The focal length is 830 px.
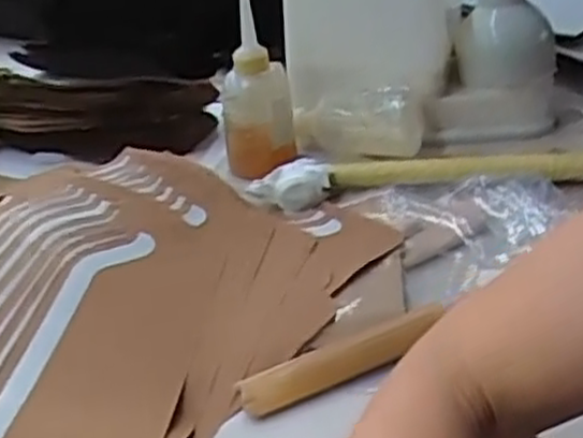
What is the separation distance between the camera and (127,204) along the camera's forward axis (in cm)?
64.9

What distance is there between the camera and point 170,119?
0.838 metres

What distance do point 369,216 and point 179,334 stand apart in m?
0.213

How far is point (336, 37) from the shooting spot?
85.6 centimetres

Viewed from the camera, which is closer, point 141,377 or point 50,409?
point 50,409

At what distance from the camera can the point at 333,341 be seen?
55.8 centimetres

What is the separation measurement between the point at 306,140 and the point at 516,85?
0.213 m

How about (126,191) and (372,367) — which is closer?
(372,367)

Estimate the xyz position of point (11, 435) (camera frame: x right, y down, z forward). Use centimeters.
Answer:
(-14.8, 11.4, 43.3)

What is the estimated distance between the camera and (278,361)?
1.775ft

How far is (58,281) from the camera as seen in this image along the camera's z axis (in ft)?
1.846

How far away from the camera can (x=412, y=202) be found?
70.4cm

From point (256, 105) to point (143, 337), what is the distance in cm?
29.3

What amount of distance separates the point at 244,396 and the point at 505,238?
0.265 m

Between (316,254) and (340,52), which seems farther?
(340,52)

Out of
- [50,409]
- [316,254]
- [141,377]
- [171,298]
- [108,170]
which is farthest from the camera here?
[108,170]

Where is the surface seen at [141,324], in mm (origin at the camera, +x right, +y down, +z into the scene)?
(-98, 69, 543)

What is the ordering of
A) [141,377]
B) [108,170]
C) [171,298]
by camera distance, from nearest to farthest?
[141,377], [171,298], [108,170]

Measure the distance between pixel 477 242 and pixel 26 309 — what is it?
34.1 centimetres

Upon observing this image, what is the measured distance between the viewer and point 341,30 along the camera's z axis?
858 millimetres

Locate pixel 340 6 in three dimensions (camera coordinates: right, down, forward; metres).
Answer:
(0.050, -0.214, 0.845)

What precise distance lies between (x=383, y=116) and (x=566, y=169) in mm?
166

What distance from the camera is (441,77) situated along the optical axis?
82.1 centimetres
